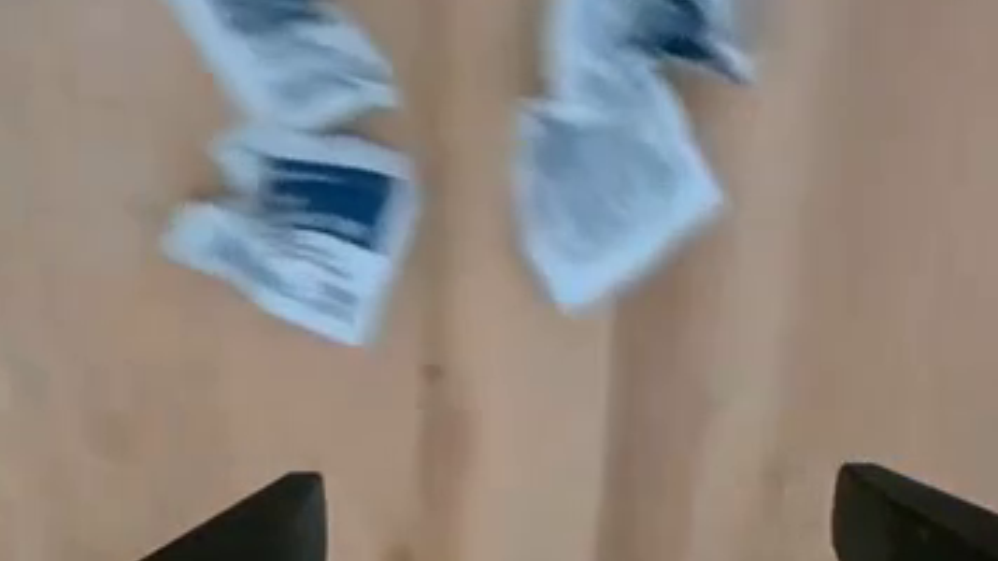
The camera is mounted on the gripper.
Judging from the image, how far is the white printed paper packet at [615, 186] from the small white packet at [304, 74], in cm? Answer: Straight line: 7.2cm.
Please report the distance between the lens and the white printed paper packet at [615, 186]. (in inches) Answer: 8.1in.
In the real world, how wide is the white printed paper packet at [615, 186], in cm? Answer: Approximately 4.4cm.
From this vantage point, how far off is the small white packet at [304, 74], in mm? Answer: 188mm or so.
